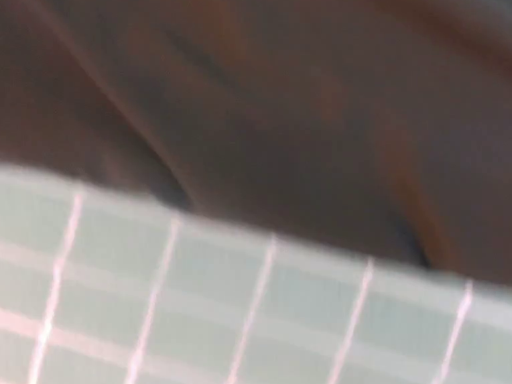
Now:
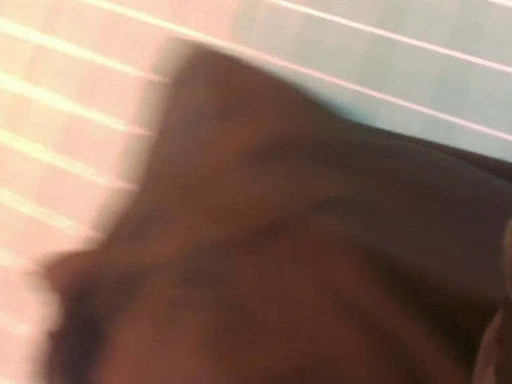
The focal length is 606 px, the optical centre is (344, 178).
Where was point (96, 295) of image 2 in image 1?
out of view
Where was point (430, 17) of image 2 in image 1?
out of view
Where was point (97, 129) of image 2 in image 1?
out of view
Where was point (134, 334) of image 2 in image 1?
out of view
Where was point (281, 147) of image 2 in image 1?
out of view
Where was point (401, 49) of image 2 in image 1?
out of view
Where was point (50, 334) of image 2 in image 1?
out of view
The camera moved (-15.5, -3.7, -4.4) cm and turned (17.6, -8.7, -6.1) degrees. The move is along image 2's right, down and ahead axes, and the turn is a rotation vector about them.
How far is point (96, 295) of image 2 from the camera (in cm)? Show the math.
Match in image 1: out of view, so can't triangulate
Depth ~ 38.2 cm
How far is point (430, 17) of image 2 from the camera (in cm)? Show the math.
Match in image 1: out of view, so can't triangulate
Depth ~ 36.6 cm
